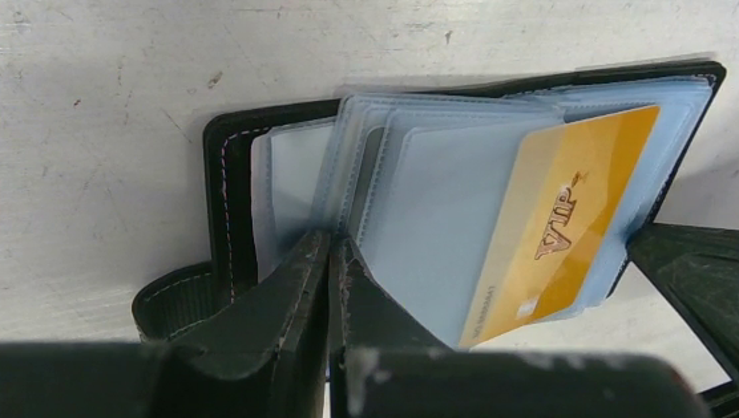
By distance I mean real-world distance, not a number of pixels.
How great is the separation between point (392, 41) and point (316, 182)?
0.120 ft

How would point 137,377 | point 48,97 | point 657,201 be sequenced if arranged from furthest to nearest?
point 657,201 > point 48,97 > point 137,377

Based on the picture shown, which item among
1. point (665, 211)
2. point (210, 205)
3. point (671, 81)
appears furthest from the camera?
point (665, 211)

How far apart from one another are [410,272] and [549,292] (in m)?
0.063

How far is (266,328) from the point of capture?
3.29 inches

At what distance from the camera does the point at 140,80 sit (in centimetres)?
10.9

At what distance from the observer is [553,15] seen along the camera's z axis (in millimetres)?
142

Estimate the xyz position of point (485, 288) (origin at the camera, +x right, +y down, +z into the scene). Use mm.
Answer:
(36, 25, 183)

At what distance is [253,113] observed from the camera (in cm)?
12.3

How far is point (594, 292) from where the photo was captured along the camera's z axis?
0.215 metres

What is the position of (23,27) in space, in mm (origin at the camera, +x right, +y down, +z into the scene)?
(-59, -31, 94)

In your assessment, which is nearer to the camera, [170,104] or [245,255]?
[170,104]

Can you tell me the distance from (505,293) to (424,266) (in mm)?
40

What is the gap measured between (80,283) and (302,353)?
85mm

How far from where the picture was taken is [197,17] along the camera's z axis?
106mm

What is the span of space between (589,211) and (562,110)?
4.4 cm

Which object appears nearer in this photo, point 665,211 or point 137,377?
point 137,377

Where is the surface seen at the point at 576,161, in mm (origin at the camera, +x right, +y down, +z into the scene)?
(59, -14, 166)

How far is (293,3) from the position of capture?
0.112 m

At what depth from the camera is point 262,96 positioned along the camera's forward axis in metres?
0.122

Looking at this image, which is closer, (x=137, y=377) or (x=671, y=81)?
(x=137, y=377)

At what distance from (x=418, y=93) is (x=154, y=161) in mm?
63

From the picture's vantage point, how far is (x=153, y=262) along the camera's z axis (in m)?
0.139
